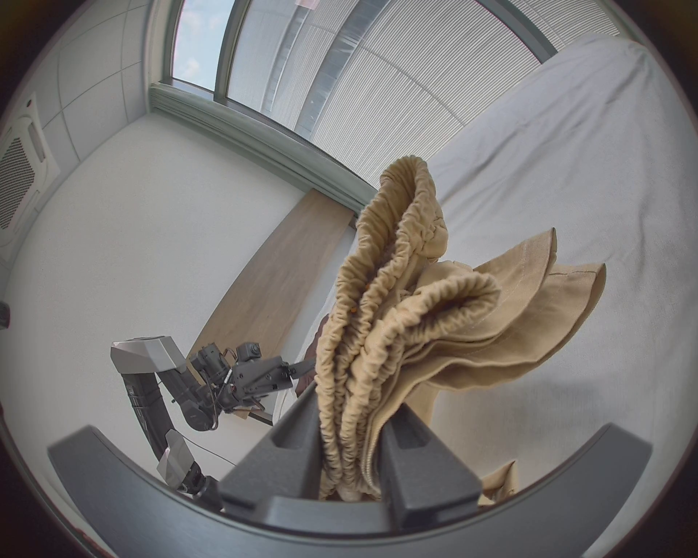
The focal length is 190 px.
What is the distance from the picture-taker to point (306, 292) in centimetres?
107.8

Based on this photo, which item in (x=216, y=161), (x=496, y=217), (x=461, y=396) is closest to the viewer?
(x=461, y=396)

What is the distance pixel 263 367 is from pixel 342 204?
1.387 meters

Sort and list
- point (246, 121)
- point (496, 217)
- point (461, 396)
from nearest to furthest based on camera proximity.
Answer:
point (461, 396) → point (496, 217) → point (246, 121)

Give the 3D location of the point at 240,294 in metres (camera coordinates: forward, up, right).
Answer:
(0.915, -0.077, -0.574)

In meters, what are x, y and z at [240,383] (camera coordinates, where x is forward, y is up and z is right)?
(0.220, -0.144, -0.149)

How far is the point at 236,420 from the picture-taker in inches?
28.01

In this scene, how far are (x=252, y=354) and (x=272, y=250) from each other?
883mm

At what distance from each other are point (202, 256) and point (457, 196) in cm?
123.6

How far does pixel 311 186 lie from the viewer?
4.397 ft

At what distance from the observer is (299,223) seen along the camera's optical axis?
1214mm

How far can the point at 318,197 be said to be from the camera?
1361mm

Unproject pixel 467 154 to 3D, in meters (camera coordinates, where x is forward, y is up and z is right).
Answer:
(0.518, 0.436, 0.416)

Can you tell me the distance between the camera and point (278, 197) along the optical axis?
1.288 m

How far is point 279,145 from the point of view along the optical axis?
1.091m

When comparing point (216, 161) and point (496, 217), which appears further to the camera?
point (216, 161)

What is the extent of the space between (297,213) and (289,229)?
150 millimetres

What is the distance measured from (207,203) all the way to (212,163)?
0.420m

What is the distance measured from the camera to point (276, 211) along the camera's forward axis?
1239 millimetres

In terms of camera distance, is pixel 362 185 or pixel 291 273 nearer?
pixel 291 273

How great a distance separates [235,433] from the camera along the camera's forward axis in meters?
0.686

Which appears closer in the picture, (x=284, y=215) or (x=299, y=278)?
(x=299, y=278)

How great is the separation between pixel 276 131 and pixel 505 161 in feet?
4.448
